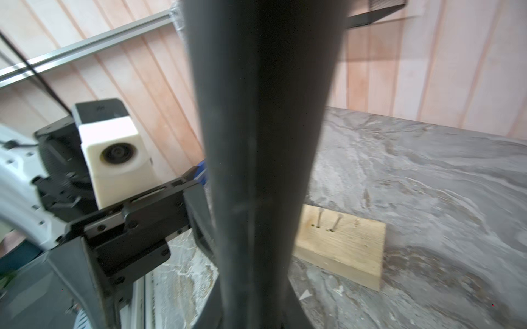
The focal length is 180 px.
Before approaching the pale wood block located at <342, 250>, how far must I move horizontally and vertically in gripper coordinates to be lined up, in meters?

It's 0.129 meters right and 0.141 meters down in the gripper's frame.

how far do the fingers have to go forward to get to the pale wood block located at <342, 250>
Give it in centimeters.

Something like 12.6 centimeters.

